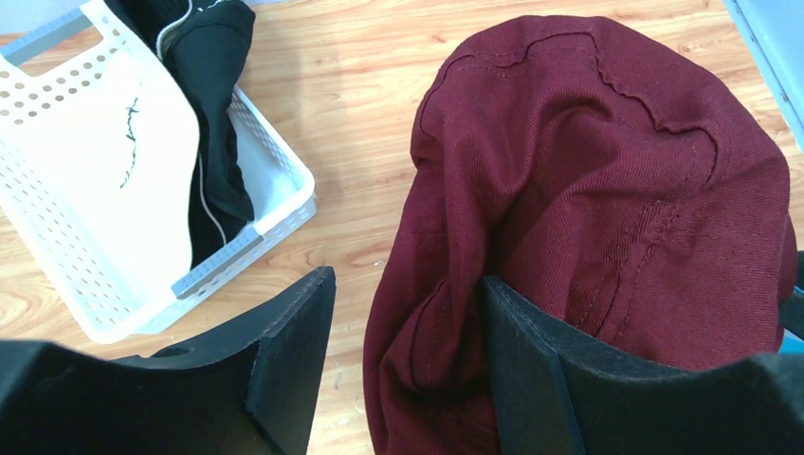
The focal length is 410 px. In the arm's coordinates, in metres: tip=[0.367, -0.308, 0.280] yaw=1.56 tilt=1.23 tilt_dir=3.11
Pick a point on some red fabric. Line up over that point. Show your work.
Red fabric: at (601, 189)
Going straight down, the gripper lands at: (407, 282)
Error right in the picture ≈ 0.057 m
Error up in the picture ≈ 0.022 m
Picture right, in the arm's axes = (cos(yaw), sin(yaw)) = (cos(1.56), sin(1.56)) = (0.011, 1.000)
Picture up, in the arm's axes = (-sin(yaw), cos(yaw)) = (-1.000, 0.011)
Move = error right × picture right + error up × picture up = 0.057 × (0.011, 1.000) + 0.022 × (-1.000, 0.011) = (-0.021, 0.057) m
Goal = tip + move = (0.367, -0.308) + (-0.021, 0.057) = (0.346, -0.251) m
Distance to move = √((-0.021)² + 0.057²) = 0.061 m
Already lined up (within 0.02 m)? 0.061 ≥ 0.02, so no
